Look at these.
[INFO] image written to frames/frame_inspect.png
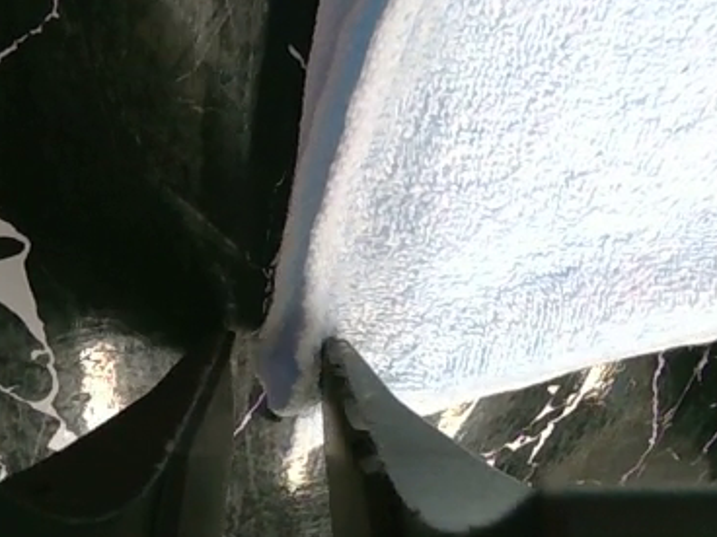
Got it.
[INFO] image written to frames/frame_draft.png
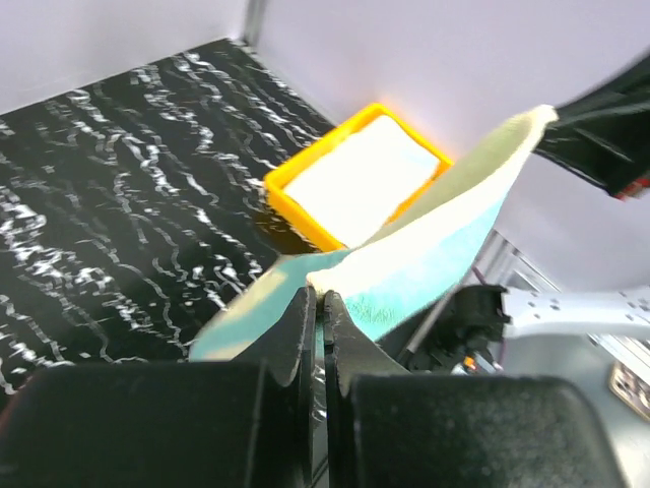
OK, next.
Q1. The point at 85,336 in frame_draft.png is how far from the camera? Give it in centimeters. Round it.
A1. 51

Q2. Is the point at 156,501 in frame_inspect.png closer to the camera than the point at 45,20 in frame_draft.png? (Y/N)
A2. Y

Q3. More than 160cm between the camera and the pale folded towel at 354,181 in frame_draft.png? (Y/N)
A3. N

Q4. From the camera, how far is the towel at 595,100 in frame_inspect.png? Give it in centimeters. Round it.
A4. 15

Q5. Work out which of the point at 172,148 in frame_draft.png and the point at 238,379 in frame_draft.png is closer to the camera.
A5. point at 238,379 in frame_draft.png

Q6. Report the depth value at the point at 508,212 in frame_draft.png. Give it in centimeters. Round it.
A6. 84

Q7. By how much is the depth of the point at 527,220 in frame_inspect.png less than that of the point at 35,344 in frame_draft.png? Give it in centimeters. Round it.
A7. 33

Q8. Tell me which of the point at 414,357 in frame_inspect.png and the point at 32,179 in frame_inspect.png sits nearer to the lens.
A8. point at 32,179 in frame_inspect.png

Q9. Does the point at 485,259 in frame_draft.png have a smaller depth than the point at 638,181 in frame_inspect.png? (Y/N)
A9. N

